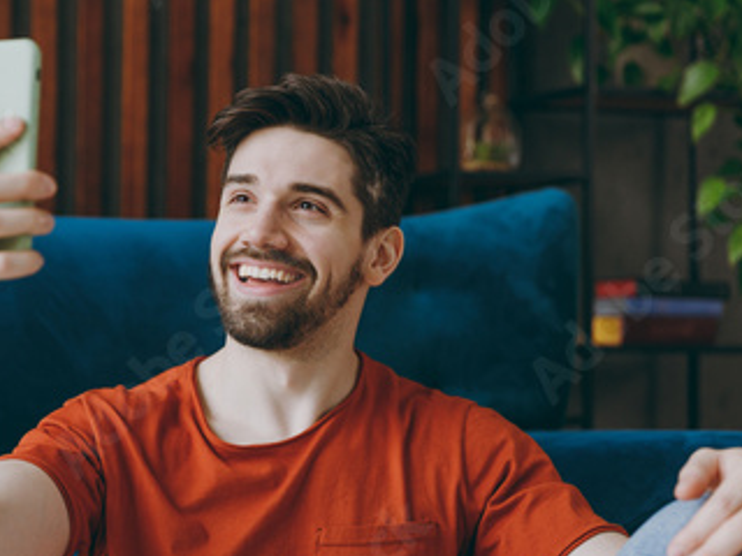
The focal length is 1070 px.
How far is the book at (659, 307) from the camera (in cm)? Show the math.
Opposite edges: (594, 305), (723, 305)
Physical size: about 36.6 cm
Size in the image = 723 - 594 = 129 px
Depth = focal length * physical size / size in the image = 1070 * 36.6 / 129 = 303.6 cm
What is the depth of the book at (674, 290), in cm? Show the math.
Opposite edges: (595, 288), (729, 290)
Physical size: about 38.2 cm
Size in the image = sqrt((729 - 595)^2 + (290 - 288)^2) = 134 px
Depth = focal length * physical size / size in the image = 1070 * 38.2 / 134 = 305.0 cm
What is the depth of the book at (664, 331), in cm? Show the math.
Opposite edges: (591, 331), (718, 331)
Physical size: about 36.0 cm
Size in the image = 718 - 591 = 127 px
Depth = focal length * physical size / size in the image = 1070 * 36.0 / 127 = 303.3 cm
